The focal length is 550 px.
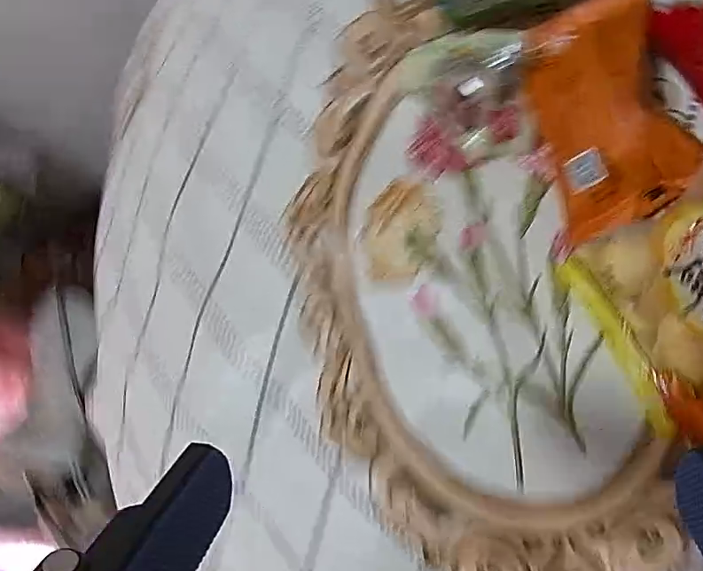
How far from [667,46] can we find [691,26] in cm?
1.4

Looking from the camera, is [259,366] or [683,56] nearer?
[683,56]

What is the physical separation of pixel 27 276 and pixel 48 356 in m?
0.399

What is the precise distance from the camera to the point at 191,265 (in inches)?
12.48

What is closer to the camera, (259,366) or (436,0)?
(436,0)

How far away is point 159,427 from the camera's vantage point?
0.312 metres

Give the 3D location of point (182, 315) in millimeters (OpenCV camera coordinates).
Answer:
(-101, 17, 313)

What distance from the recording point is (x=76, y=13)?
3.950ft

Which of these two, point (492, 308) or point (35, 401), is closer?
point (492, 308)

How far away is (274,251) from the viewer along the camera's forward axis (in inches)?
11.27

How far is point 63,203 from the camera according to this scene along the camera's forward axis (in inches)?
77.28

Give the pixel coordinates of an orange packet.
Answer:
(607, 129)

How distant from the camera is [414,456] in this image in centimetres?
22.9

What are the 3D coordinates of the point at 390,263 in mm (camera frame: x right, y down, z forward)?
(18, -10, 249)

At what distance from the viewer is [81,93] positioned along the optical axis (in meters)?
1.474

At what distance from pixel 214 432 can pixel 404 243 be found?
0.147 m

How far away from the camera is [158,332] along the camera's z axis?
32.3 centimetres

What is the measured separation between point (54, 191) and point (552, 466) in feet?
7.071
